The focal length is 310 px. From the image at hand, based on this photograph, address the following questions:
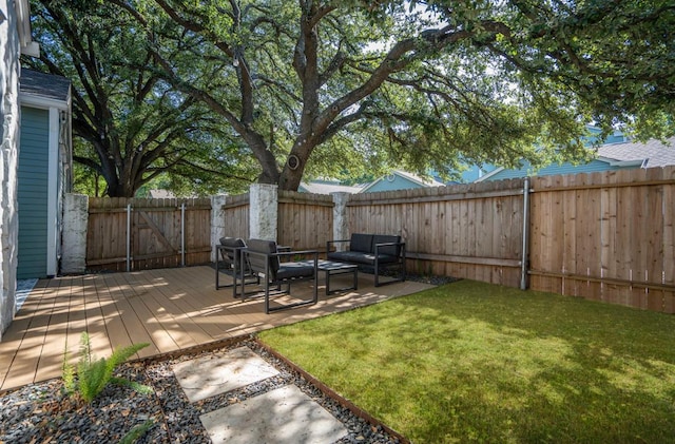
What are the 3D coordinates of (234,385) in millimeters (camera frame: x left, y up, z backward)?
(744, -1183, -2271)

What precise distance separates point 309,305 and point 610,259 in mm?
4146

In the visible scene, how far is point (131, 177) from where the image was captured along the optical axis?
1130cm

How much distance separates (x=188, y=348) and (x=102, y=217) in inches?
226

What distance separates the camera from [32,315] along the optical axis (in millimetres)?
3629

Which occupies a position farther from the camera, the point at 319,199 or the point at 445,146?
the point at 445,146

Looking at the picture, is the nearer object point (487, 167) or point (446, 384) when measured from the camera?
point (446, 384)

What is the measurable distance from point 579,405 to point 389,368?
121cm

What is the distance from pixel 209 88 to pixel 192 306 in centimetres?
809

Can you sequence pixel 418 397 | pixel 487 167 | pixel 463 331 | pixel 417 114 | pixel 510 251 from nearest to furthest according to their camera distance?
pixel 418 397 → pixel 463 331 → pixel 510 251 → pixel 417 114 → pixel 487 167

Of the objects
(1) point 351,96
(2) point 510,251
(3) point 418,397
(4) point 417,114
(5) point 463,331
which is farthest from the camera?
(4) point 417,114

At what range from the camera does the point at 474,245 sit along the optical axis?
5.71 metres

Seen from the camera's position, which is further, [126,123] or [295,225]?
[126,123]

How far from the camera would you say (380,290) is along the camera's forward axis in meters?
5.21

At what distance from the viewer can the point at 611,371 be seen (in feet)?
7.93

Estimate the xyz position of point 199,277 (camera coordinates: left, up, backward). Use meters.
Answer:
(2.67, -1.09, -6.09)

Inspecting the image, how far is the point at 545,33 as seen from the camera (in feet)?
9.69

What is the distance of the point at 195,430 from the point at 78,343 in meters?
1.96

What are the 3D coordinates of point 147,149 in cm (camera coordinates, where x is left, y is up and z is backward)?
(733, 280, -1209)

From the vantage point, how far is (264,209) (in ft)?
20.5

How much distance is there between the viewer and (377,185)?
18.8m

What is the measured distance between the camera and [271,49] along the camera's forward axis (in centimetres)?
964

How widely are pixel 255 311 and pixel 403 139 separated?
7.11 meters
